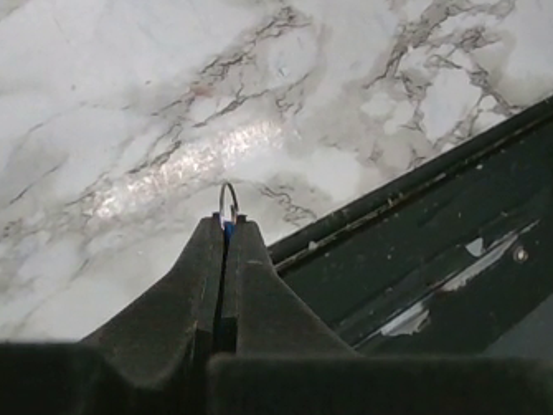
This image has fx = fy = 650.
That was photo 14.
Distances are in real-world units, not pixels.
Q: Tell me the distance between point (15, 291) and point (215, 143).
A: approximately 11.8 centimetres
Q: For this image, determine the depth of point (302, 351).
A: approximately 8.1 centimetres
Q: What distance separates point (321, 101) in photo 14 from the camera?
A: approximately 36.4 centimetres
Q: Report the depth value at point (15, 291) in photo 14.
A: approximately 28.6 centimetres
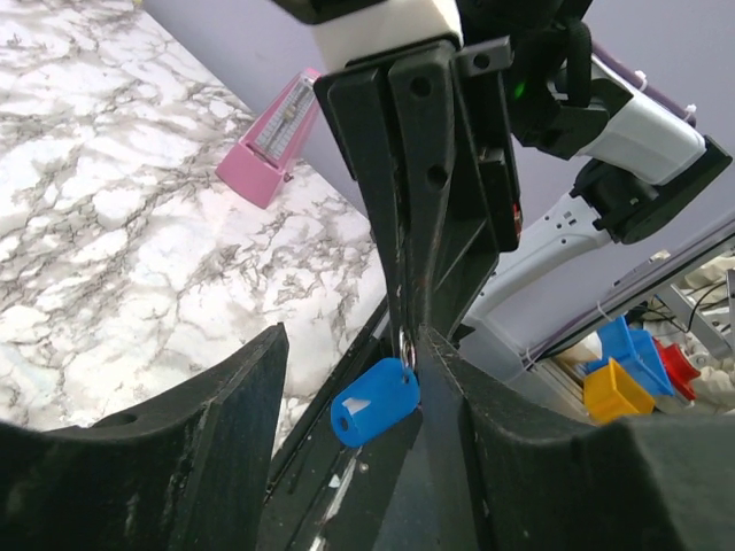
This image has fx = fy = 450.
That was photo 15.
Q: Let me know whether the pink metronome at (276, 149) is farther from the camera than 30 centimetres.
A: yes
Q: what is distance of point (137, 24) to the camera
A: approximately 79.3 centimetres
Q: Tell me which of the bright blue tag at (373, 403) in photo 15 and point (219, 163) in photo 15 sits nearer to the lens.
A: the bright blue tag at (373, 403) in photo 15
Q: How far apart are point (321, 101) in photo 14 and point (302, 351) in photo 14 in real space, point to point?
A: approximately 29.4 centimetres
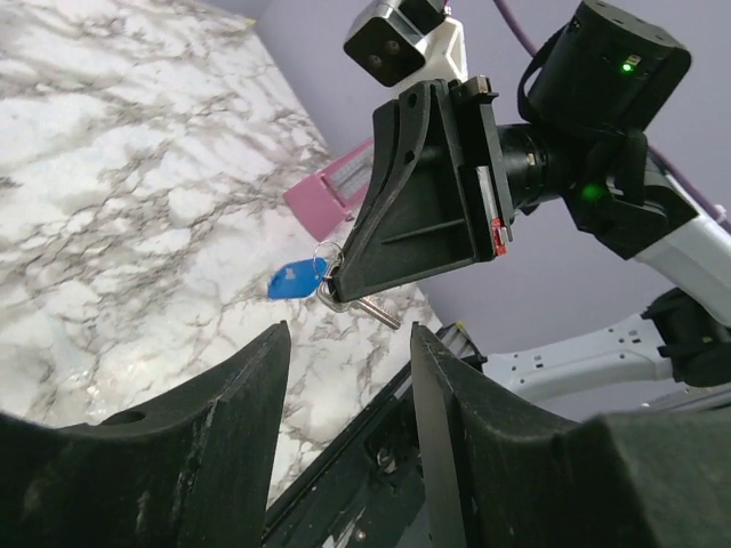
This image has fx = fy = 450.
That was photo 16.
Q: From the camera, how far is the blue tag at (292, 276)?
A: approximately 20.3 centimetres
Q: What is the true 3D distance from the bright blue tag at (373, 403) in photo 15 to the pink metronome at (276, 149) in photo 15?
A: approximately 56.5 centimetres
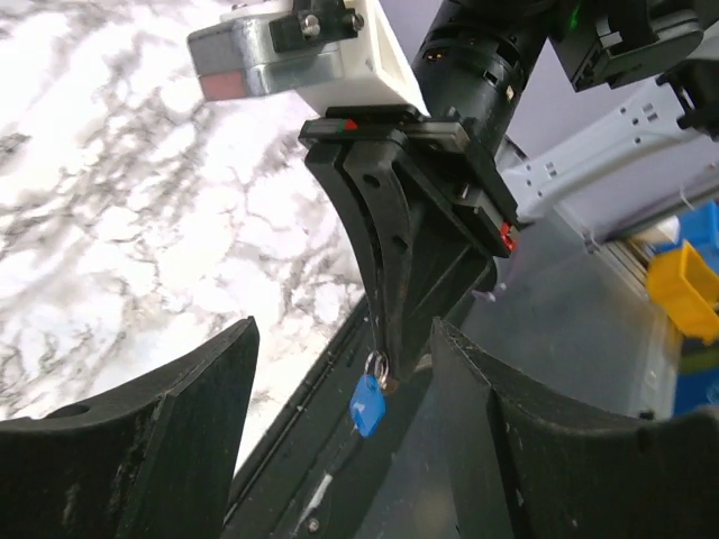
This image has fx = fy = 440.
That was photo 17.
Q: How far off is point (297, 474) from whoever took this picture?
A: approximately 45.7 centimetres
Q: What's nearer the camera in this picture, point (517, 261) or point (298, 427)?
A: point (298, 427)
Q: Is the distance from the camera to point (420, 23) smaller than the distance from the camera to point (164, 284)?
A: no
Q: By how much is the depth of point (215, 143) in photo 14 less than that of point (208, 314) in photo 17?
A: 13.7 centimetres
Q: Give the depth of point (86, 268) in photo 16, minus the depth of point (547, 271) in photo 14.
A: -8.0 centimetres
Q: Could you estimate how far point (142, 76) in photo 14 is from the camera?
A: approximately 30.5 centimetres
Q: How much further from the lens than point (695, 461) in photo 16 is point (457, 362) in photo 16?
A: approximately 7.7 centimetres
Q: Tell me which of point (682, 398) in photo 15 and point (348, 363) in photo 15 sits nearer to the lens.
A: point (348, 363) in photo 15
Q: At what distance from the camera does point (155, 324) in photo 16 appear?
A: approximately 43.5 centimetres
